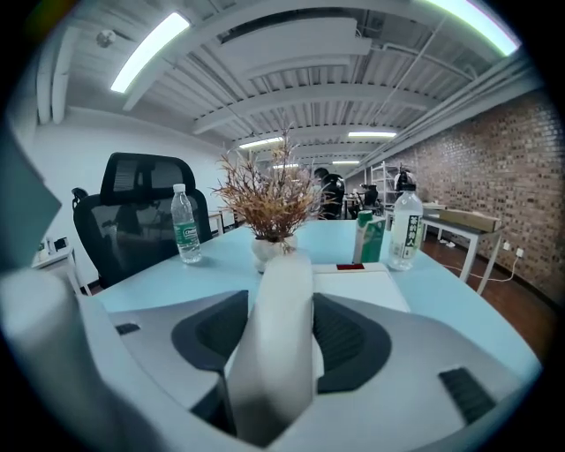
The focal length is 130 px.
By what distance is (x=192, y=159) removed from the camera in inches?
104.63

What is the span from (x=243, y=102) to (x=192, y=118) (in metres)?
1.414

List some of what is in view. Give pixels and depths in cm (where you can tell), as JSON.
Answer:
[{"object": "white telephone handset", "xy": [282, 336]}, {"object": "green carton", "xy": [371, 238], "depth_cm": 24.0}]

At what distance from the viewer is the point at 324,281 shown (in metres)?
0.161

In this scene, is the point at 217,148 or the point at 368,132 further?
the point at 217,148

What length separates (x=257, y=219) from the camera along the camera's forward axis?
0.210 metres

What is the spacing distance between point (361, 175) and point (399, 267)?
5.447 metres

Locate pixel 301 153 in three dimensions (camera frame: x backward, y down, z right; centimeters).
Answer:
(-473.1, -273.9, 69.3)

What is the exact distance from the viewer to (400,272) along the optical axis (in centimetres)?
24.7

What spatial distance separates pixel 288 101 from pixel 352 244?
8.924 ft

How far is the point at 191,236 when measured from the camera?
13.52 inches

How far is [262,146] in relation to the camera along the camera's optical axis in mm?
4012

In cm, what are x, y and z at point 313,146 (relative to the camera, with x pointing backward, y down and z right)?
(-459.0, -299.2, 115.9)

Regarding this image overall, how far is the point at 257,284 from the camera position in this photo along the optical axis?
260 millimetres

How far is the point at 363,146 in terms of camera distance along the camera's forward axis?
4.226 metres

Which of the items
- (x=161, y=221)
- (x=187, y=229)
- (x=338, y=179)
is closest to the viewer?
(x=187, y=229)

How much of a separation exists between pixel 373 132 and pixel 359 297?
4.012 m

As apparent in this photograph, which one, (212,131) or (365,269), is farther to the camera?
(212,131)
